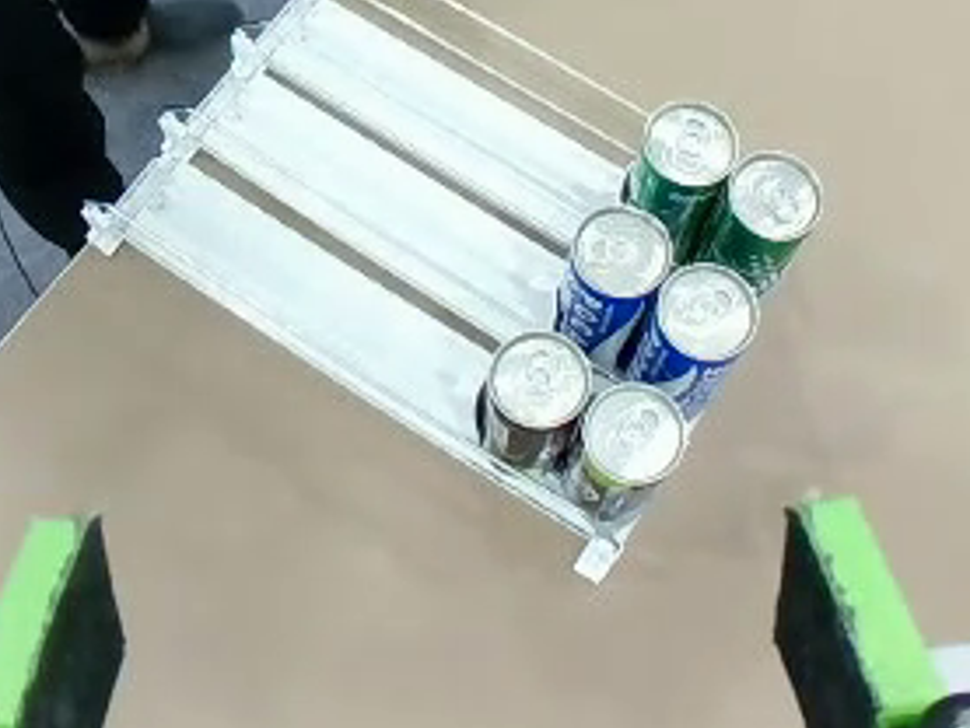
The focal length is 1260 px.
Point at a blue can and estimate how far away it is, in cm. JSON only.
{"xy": [621, 250], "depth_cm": 63.1}
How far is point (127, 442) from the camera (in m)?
0.726
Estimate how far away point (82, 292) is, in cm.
76.7
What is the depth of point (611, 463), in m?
0.599
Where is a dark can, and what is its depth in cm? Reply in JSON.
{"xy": [534, 393], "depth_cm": 61.7}
